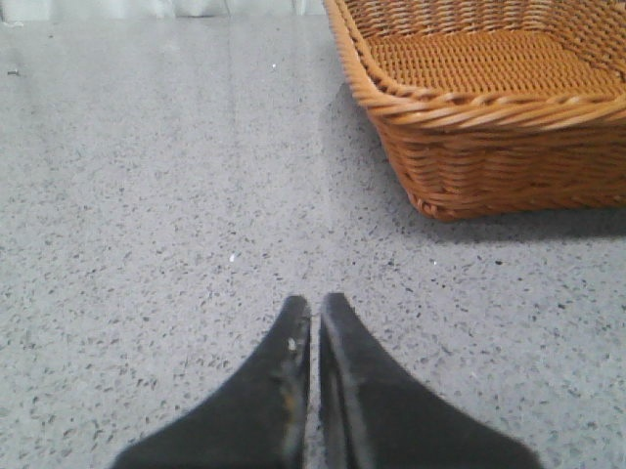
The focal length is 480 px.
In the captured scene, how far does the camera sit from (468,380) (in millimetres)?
157

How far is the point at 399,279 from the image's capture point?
197mm

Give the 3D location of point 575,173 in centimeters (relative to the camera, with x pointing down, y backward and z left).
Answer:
(-1.7, -20.5, -11.0)

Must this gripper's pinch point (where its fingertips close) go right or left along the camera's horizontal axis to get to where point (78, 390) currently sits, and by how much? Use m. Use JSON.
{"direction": "left", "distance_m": 0.076}

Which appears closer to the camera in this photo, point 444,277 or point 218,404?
point 218,404

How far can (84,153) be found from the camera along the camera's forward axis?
29.8 cm

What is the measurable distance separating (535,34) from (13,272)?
44.6 cm

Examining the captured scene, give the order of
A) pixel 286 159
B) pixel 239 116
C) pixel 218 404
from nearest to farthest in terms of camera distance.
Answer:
pixel 218 404, pixel 286 159, pixel 239 116

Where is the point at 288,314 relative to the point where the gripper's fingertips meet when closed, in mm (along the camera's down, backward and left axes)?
(-12, 17, 5)

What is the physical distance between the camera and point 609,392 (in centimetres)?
15.3

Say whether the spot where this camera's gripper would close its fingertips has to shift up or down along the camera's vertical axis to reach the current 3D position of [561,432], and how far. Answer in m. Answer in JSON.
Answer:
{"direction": "down", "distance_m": 0.031}

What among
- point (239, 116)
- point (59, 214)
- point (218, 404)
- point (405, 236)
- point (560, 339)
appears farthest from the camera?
point (239, 116)

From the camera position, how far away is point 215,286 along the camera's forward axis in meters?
0.197

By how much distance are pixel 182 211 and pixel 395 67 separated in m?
0.222

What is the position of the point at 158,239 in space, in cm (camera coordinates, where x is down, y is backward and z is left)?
(1.2, -22.4, 7.2)

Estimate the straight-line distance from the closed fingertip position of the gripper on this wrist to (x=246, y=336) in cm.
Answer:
6.4

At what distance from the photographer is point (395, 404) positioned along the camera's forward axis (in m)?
0.066

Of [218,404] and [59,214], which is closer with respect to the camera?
[218,404]

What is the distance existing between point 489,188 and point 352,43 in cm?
10.0

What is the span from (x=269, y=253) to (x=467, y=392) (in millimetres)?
98

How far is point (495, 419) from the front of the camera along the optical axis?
146mm

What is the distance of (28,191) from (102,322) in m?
0.121

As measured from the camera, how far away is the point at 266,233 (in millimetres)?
226

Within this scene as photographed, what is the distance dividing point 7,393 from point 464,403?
146mm

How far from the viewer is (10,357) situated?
17.0 cm

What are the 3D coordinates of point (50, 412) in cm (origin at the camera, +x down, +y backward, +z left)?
(6.2, -15.1, 8.2)

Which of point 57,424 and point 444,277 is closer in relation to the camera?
point 57,424
